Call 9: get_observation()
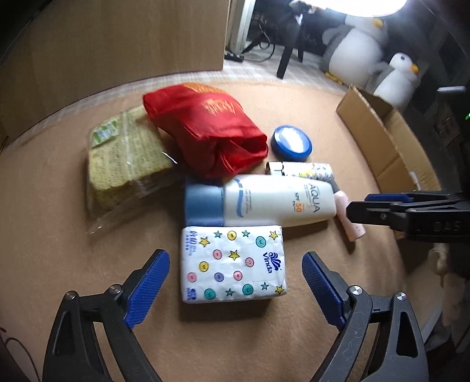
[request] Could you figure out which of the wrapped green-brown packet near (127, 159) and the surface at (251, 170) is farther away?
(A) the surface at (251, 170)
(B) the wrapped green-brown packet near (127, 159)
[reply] A
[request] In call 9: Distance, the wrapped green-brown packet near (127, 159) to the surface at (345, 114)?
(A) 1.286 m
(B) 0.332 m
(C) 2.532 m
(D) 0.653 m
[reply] B
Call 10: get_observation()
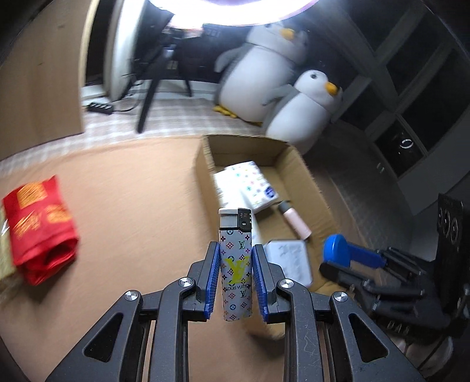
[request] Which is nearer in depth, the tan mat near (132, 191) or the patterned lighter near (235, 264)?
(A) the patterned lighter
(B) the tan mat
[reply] A
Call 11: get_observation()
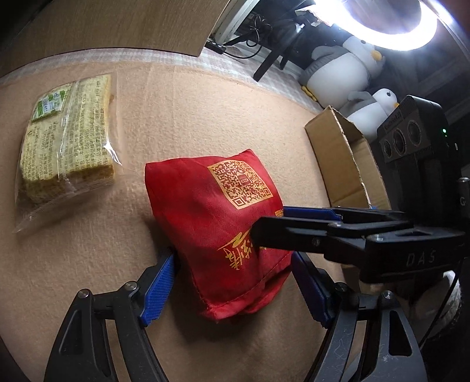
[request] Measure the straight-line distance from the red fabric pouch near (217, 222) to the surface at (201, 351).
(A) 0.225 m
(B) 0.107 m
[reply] B
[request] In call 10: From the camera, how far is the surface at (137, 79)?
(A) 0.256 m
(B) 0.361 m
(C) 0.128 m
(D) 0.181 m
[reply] A
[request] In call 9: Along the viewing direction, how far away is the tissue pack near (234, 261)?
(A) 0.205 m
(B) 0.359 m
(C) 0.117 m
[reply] C
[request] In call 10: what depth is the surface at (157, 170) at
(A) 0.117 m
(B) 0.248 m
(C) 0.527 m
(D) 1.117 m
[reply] B
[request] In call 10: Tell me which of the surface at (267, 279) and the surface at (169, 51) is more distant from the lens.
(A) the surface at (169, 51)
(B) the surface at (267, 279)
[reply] A
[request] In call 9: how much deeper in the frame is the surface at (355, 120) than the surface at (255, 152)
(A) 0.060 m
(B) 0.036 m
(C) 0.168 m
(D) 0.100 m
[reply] A
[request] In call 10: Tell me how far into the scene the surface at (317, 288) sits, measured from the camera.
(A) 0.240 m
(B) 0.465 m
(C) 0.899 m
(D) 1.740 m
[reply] A
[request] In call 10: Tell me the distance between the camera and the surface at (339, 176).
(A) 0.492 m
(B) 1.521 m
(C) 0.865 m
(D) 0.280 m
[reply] A
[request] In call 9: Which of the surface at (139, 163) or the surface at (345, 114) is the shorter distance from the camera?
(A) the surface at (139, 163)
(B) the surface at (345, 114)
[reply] A
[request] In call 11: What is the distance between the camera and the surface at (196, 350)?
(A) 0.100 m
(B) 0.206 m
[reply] A
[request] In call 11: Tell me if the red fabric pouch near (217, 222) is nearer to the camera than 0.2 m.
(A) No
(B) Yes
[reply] B
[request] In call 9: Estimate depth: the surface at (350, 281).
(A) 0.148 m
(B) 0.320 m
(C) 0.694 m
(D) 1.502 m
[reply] A
